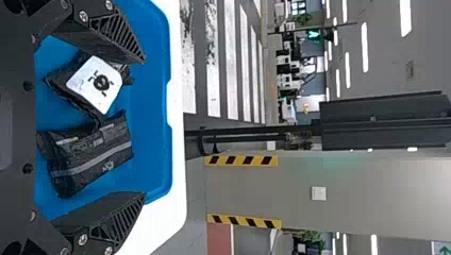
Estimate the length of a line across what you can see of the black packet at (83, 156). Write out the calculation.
Actual size ≈ 11.3 cm
Endpoints: (47, 166), (131, 145)
Apparent size = √((131 − 47)² + (166 − 145)²) = 87 px
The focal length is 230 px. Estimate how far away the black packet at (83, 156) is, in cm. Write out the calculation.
Distance = focal length × actual size / apparent size = 230 × 11.3 / 87 = 29.9 cm
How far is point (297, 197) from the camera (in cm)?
222.5
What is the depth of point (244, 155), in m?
2.43
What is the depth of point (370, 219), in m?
2.03
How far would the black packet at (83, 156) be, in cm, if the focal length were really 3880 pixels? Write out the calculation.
Distance = focal length × actual size / apparent size = 3880 × 11.3 / 87 = 504.0 cm
